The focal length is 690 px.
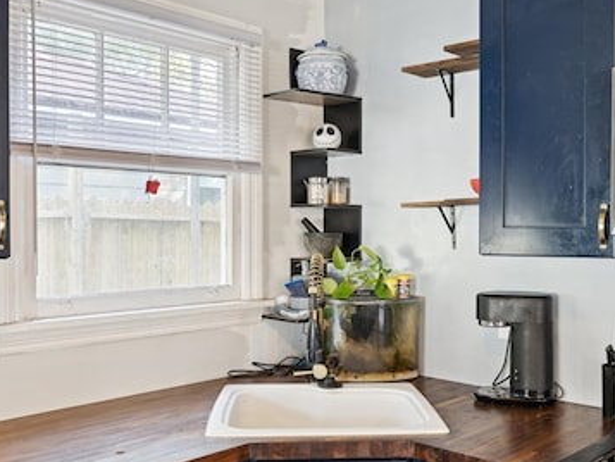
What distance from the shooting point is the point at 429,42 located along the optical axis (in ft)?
7.78

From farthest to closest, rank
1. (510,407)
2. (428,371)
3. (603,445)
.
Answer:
(428,371) → (510,407) → (603,445)

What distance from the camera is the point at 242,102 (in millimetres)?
2423

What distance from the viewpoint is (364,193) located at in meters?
2.56

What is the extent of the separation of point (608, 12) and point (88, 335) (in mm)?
1629

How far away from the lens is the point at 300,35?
2.62 m

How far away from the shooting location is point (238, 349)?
2400 millimetres

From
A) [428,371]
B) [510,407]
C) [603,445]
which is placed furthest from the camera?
[428,371]

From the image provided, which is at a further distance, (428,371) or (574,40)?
(428,371)

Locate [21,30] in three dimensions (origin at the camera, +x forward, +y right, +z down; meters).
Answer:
(1.87, -0.76, -0.54)

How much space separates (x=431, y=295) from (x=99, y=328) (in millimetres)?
1089

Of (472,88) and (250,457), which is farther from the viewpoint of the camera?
(472,88)

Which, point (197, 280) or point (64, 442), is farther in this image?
point (197, 280)

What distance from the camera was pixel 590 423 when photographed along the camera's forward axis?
5.90ft

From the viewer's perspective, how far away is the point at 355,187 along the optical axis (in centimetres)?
258

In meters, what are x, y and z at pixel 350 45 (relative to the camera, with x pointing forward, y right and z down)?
(2.60, 0.16, -0.70)

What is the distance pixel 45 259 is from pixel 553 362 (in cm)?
151

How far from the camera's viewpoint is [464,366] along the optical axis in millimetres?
2266

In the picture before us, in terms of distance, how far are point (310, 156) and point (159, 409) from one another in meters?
1.12

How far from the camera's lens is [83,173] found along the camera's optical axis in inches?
81.3

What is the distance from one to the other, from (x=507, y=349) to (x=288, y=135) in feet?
3.60

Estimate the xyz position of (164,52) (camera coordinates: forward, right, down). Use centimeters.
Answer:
(224, -46, -57)

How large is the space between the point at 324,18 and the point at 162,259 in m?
1.15
